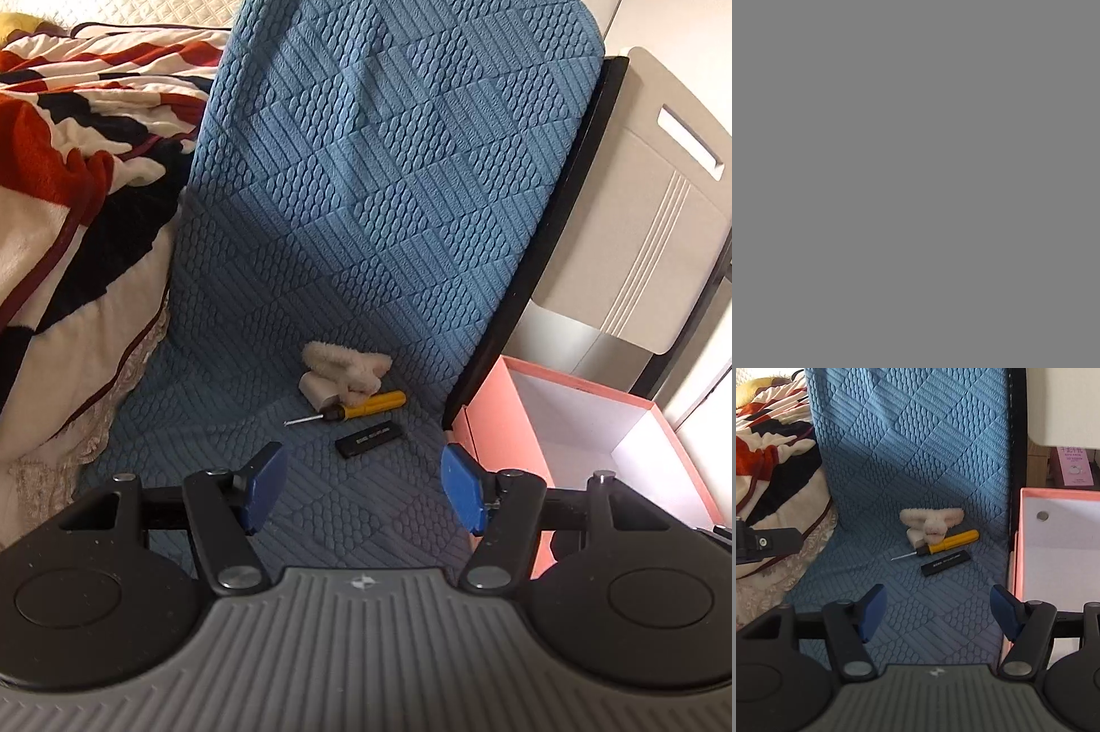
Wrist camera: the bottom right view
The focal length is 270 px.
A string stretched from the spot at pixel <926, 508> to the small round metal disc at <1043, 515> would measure 0.21 metres.
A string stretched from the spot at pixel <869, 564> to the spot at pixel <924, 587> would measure 0.11 metres.
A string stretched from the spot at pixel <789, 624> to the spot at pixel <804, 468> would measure 0.48 metres.
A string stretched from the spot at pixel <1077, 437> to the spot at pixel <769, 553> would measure 0.40 metres.
